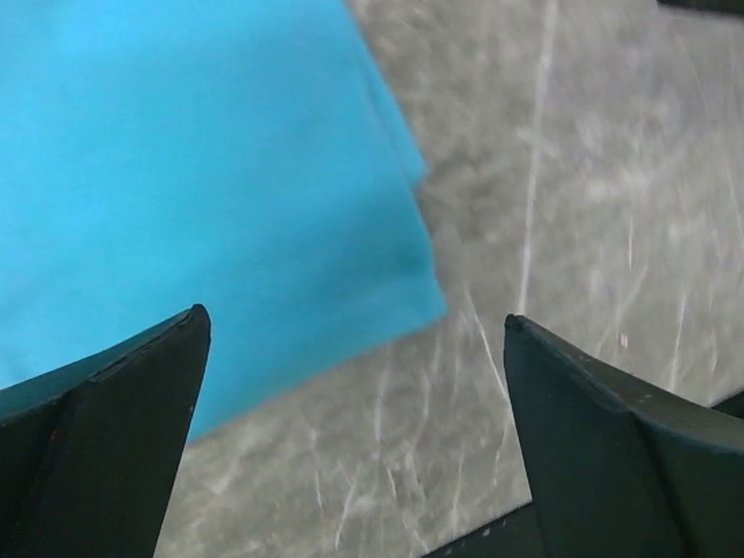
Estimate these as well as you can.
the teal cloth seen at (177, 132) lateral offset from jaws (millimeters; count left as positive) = 84
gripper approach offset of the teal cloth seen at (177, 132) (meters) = 0.11
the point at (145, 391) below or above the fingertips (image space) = below
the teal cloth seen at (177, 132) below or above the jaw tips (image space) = above
